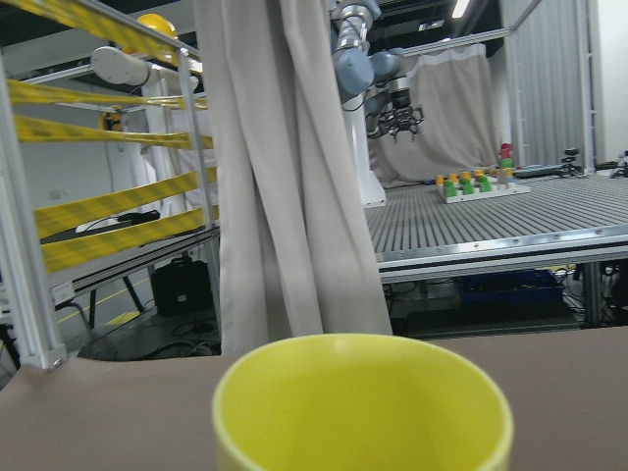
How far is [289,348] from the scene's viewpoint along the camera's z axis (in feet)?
0.480

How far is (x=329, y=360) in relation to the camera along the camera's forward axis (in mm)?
149

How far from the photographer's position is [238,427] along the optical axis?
123mm

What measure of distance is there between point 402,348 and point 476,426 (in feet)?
0.104

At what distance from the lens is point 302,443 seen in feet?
0.470

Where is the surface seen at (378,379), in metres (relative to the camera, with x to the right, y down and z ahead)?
(0.020, 0.045, 0.146)

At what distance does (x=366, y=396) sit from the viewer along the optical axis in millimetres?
146

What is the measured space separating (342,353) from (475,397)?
0.143ft

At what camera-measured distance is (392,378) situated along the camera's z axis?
14.5 centimetres

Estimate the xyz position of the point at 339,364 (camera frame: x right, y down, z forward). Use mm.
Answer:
(8, 41, 149)

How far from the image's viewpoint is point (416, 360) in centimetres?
14.1

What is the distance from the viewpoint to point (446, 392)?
13.1 cm

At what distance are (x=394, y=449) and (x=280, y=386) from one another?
0.040 metres

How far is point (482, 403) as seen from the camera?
120mm

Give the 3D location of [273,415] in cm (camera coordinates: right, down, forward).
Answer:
(-1.2, 5.4, 13.8)

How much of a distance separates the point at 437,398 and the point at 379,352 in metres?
0.023
